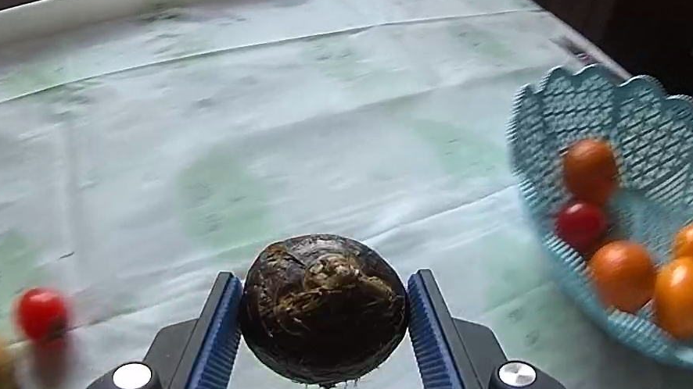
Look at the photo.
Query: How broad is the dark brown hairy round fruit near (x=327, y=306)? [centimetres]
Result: 3.8 centimetres wide.
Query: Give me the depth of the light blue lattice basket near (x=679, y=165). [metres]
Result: 0.268 metres, roughly.
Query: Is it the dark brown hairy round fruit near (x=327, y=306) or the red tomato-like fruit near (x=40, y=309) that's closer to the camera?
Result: It's the dark brown hairy round fruit.
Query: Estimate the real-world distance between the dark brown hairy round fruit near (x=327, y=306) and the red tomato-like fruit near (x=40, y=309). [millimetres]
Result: 138 millimetres
